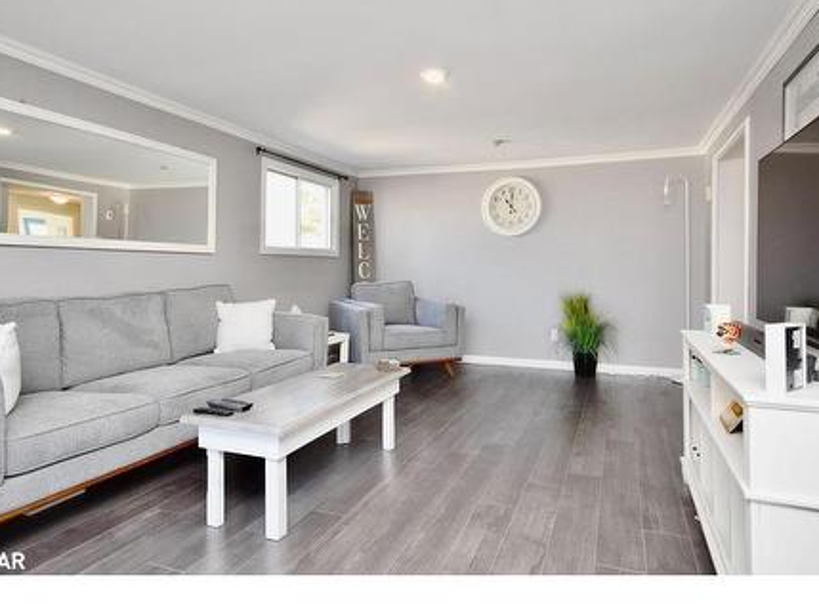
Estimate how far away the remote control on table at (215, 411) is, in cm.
210.7
